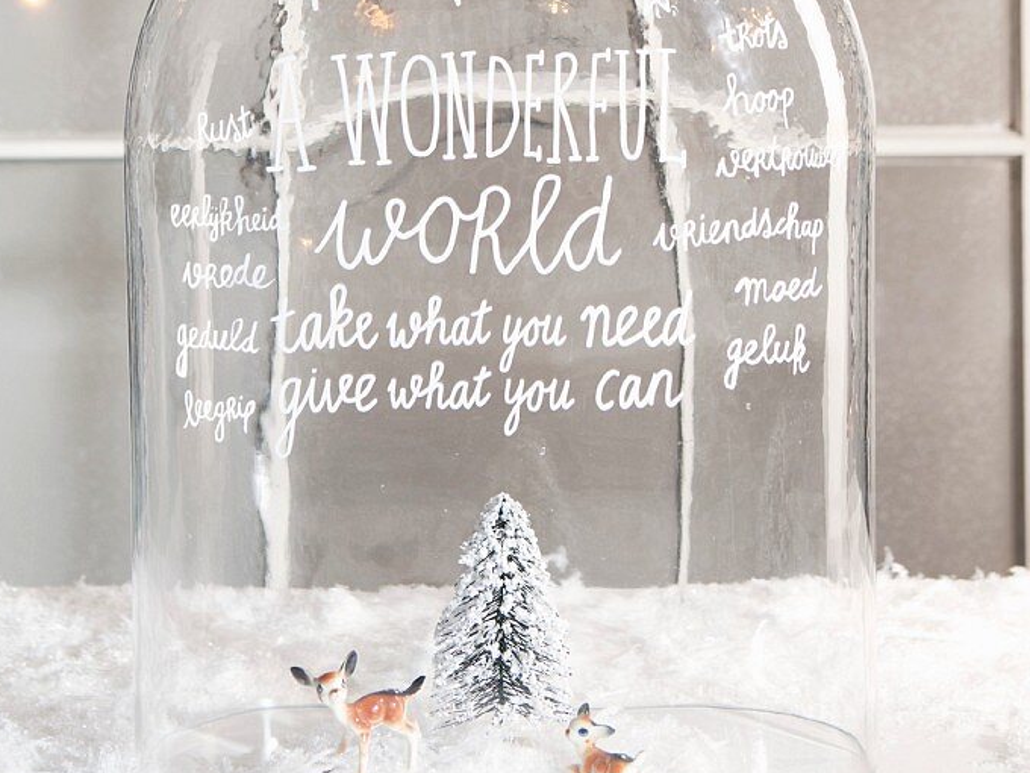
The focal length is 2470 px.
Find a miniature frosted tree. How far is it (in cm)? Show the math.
Position in the image: (500, 628)
Edges: (496, 722), (508, 494)
Span in pixels = √((508 - 496)² + (722 - 494)²) = 228 px
Physical span ≈ 6.3 cm
Depth = focal length × physical span / span in pixels = 2470 × 6.3 / 228 = 68.2 cm
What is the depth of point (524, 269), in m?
0.69
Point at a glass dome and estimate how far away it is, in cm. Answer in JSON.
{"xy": [502, 322], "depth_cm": 69.0}
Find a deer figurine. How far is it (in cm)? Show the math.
Position in the image: (365, 710)
Edges: (294, 664), (417, 743)
Span in pixels = √((417 - 294)² + (743 - 664)²) = 146 px
Physical span ≈ 3.9 cm
Depth = focal length × physical span / span in pixels = 2470 × 3.9 / 146 = 66.0 cm
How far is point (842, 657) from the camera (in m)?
0.70
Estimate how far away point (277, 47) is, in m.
0.69
